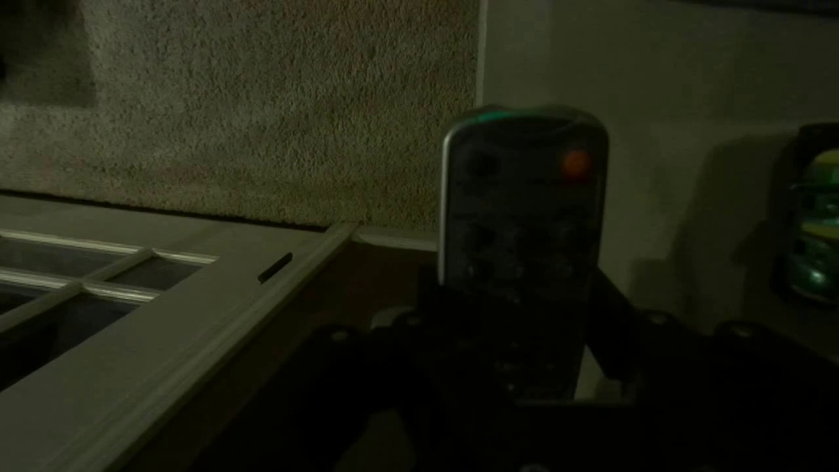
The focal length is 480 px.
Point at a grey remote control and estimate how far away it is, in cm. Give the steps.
Pixel: (522, 191)
Edges: (518, 303), (527, 110)
Apparent span = sqrt((527 - 518)^2 + (303 - 110)^2) = 193 px
True span: about 5.5 cm
Depth = focal length * true span / apparent span = 480 * 5.5 / 193 = 13.7 cm
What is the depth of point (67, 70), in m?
1.06
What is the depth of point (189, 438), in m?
0.47
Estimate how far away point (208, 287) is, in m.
0.76
